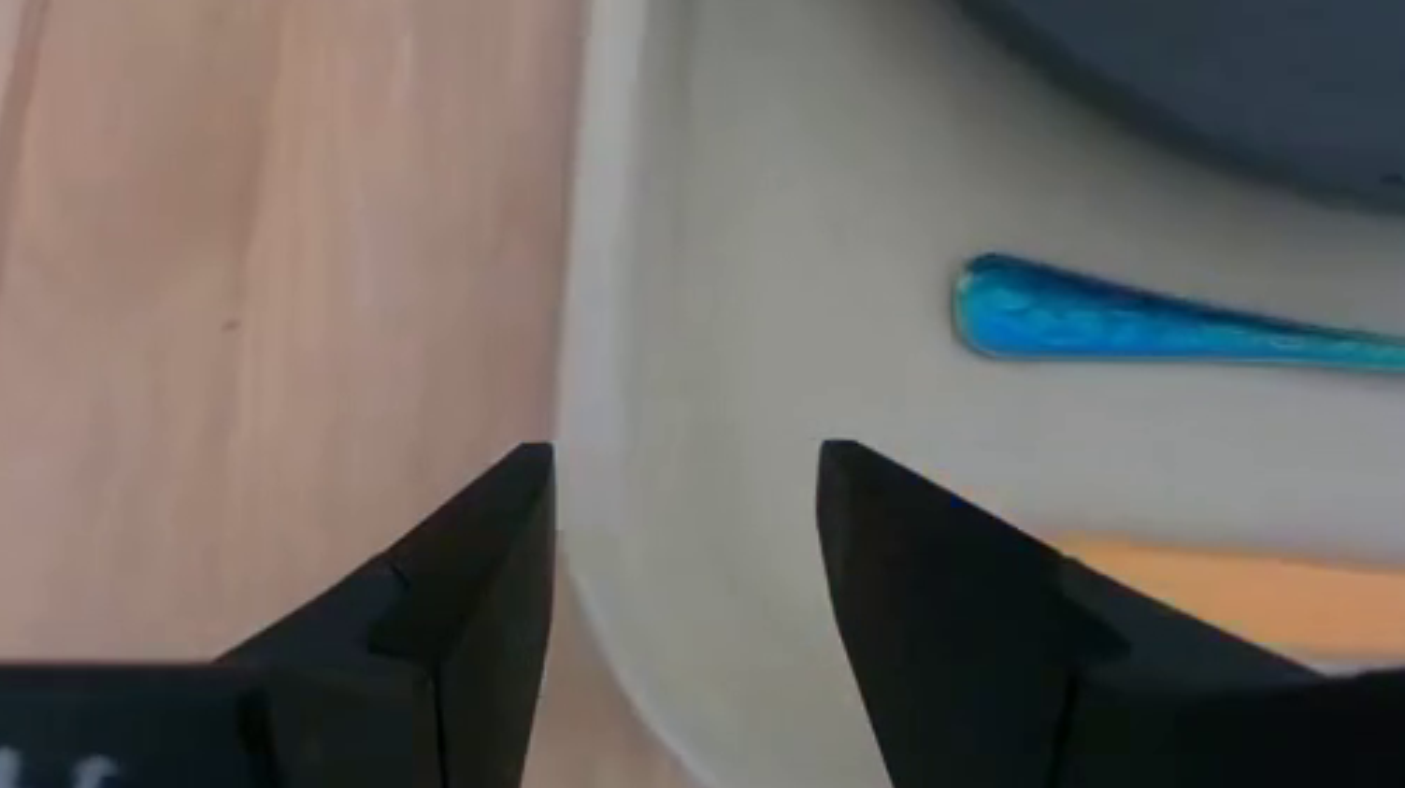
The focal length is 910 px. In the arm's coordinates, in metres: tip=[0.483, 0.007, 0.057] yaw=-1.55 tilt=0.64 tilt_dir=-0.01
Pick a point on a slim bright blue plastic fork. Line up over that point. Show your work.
Slim bright blue plastic fork: pixel (1224, 323)
Going straight down, the gripper lands at: (652, 506)
Offset right in the image ≈ 0.109 m
Offset up in the image ≈ 0.034 m
Image right, in the arm's axes = (cos(yaw), sin(yaw)) = (cos(-1.55), sin(-1.55)) = (0.021, -1.000)
Image up, in the arm's axes = (-sin(yaw), cos(yaw)) = (1.000, 0.021)
Move = offset right · image right + offset up · image up = 0.109 · (0.021, -1.000) + 0.034 · (1.000, 0.021) = (0.036, -0.108) m
Goal = tip + move = (0.483, 0.007) + (0.036, -0.108) = (0.519, -0.101) m
Distance to move = √(0.036² + (-0.108)²) = 0.114 m
Lined up to begin with (within 0.02 m)? 0.114 ≥ 0.02, so no
